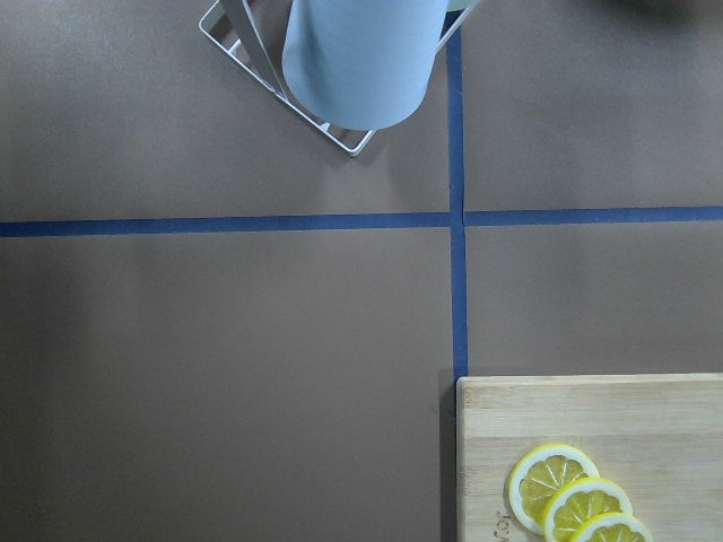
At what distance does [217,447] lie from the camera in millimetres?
355

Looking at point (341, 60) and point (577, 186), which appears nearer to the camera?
point (341, 60)

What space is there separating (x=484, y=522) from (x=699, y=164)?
11.02 inches

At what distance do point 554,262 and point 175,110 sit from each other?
0.906 ft

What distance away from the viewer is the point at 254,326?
1.166 ft

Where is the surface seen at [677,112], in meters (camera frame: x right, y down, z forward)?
(0.214, -0.109, 0.354)

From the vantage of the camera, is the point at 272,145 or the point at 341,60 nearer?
the point at 341,60

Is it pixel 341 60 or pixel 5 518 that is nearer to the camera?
pixel 341 60

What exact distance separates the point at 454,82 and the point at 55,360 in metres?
0.330

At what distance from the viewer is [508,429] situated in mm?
340

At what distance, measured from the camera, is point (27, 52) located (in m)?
0.355

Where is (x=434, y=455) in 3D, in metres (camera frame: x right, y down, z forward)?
(0.049, 0.124, 0.355)

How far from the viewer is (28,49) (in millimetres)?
355

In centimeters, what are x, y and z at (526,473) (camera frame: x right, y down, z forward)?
(10.6, 12.9, 33.7)

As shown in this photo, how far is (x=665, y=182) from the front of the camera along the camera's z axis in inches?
13.96

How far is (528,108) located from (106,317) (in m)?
0.319

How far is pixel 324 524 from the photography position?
35.5 centimetres

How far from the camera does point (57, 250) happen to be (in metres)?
0.355

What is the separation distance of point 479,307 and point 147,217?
0.233 metres

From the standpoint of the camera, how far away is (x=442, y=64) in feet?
1.163

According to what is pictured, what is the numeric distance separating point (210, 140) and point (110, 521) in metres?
0.268
